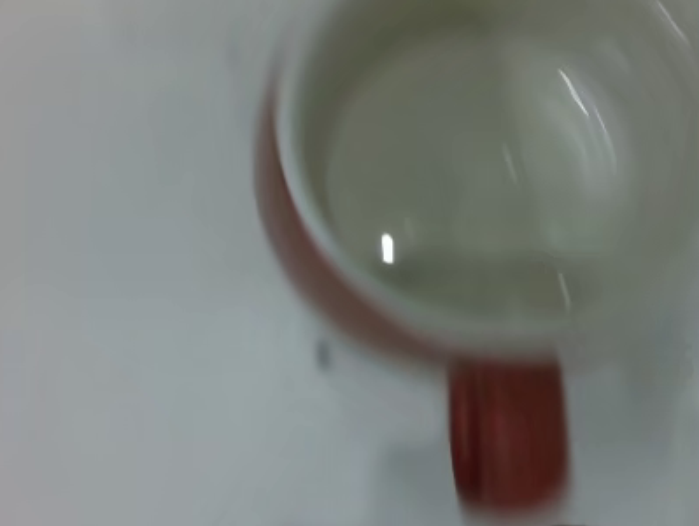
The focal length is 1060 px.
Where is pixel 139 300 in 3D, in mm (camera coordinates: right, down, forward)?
(-50, 9, 257)

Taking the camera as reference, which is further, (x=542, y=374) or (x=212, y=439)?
(x=212, y=439)

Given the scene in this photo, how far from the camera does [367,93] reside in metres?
0.260

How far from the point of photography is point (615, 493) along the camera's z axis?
259mm

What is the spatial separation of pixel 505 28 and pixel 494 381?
8.7 cm

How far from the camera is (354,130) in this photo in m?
0.259

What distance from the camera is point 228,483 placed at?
0.846 ft

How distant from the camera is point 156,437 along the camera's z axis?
10.13 inches

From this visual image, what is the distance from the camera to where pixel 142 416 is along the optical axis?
0.257 metres

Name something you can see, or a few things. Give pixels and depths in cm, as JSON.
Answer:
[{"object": "cup", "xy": [512, 144], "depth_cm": 25.9}]

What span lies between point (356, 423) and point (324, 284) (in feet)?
0.114

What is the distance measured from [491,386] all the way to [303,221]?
60 millimetres

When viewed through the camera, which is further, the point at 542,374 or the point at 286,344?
the point at 286,344

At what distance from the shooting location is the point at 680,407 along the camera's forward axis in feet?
0.851

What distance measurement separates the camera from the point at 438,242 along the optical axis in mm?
258

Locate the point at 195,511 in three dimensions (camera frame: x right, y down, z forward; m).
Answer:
(-0.037, 0.060, 0.258)

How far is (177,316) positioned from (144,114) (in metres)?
0.048
